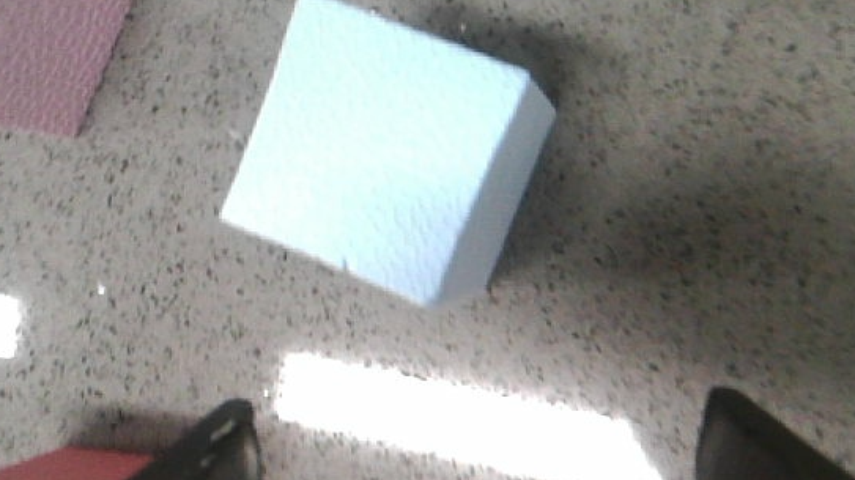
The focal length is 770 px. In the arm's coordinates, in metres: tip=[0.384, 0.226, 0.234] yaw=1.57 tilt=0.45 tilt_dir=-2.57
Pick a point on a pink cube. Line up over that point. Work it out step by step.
Pink cube: pixel (54, 3)
Going straight down, the gripper lands at: (596, 351)
Gap right in the picture ≈ -0.151 m
Gap up in the picture ≈ 0.107 m
Picture right, in the arm's axes = (cos(yaw), sin(yaw)) = (cos(1.57), sin(1.57)) = (0.001, 1.000)
Picture up, in the arm's axes = (-sin(yaw), cos(yaw)) = (-1.000, 0.001)
Move = gap right × picture right + gap up × picture up = -0.151 × (0.001, 1.000) + 0.107 × (-1.000, 0.001) = (-0.107, -0.151) m
Goal = tip + move = (0.384, 0.226) + (-0.107, -0.151) = (0.277, 0.075) m
Distance to move = √((-0.107)² + (-0.151)²) = 0.185 m
Lined up already (within 0.02 m)? 0.185 ≥ 0.02, so no
